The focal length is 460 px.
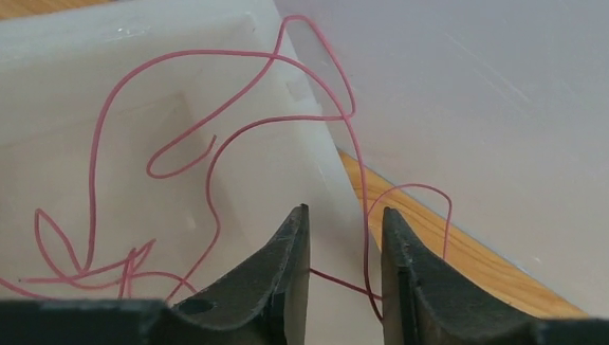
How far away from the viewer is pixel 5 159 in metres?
0.167

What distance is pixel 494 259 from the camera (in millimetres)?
277

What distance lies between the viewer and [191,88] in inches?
6.90

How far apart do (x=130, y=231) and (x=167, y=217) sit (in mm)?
14

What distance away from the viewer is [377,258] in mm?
139

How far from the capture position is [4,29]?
4.18 inches

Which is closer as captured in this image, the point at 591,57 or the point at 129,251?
the point at 591,57

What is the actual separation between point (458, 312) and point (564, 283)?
9.99 inches

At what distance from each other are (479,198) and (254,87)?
0.446 ft

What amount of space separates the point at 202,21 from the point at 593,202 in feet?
0.556

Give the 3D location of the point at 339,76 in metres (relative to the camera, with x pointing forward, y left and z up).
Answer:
(0.179, -0.014, 0.038)

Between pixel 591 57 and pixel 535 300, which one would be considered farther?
pixel 535 300

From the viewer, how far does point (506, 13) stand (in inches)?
4.71

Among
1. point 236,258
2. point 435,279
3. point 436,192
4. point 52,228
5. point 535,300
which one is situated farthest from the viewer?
point 535,300

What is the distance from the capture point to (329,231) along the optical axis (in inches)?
5.58

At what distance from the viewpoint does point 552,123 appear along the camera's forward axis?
0.151 m

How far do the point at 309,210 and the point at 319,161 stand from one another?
0.017 metres

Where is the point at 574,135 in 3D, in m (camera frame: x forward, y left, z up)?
(0.152, -0.095, 0.013)

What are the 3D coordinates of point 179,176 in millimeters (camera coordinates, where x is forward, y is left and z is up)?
(191, 50, -1)

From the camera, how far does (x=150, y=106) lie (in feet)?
0.613

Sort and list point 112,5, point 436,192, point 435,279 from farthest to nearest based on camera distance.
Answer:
1. point 436,192
2. point 112,5
3. point 435,279

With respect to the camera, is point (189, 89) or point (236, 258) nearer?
point (189, 89)

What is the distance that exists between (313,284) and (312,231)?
0.075 feet
